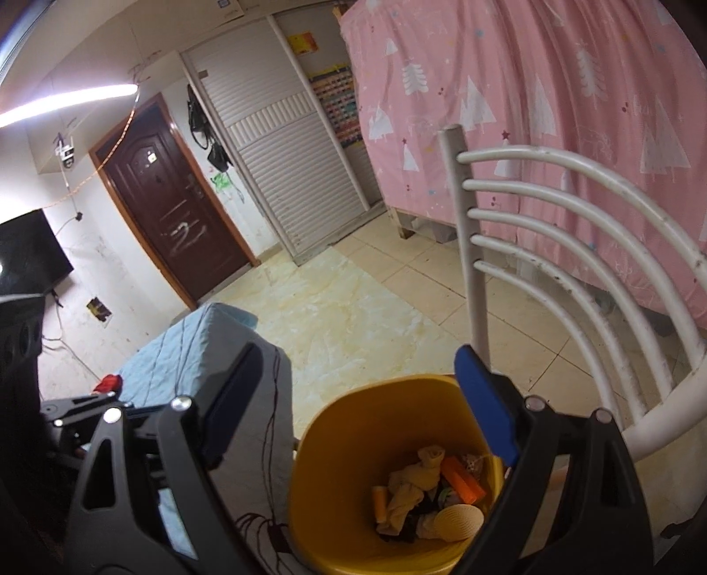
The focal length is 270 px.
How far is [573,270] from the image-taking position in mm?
720

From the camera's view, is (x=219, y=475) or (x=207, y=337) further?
(x=207, y=337)

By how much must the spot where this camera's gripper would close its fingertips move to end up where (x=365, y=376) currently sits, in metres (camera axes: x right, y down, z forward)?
(0.029, 0.372, 0.965)

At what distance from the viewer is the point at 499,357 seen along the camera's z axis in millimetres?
888

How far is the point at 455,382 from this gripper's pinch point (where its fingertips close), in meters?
0.165

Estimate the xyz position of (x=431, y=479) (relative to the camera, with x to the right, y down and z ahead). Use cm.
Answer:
(10.5, 28.8, 30.3)

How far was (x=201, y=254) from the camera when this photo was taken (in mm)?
2363

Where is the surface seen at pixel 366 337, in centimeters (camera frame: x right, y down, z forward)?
(3.8, 27.7, 126.7)

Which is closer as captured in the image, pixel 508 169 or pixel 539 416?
pixel 539 416

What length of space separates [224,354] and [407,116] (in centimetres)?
126.2

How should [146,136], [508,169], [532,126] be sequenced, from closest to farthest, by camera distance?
[532,126] → [508,169] → [146,136]

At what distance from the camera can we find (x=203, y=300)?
2.481 meters

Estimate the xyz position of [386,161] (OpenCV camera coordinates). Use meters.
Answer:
(0.162, -0.663, 1.433)

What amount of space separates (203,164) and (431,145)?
6.628ft

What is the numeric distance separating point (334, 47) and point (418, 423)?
247.5 cm

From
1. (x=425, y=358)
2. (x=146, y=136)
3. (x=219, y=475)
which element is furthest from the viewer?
(x=146, y=136)

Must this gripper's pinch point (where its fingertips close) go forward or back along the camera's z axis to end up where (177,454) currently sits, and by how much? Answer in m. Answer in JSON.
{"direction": "back", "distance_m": 0.082}

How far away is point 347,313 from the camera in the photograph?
1.466 metres

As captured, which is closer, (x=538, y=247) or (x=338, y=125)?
(x=538, y=247)

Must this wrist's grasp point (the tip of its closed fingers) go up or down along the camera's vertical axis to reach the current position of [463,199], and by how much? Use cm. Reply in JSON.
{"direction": "up", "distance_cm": 13.2}

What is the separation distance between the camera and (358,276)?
170.5cm

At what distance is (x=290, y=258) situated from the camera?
236.5cm

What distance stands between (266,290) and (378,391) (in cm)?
194.4

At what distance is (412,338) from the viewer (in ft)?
3.777

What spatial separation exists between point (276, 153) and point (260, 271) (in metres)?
1.128

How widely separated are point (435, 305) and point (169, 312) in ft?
8.455

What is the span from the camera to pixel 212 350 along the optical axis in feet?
1.018
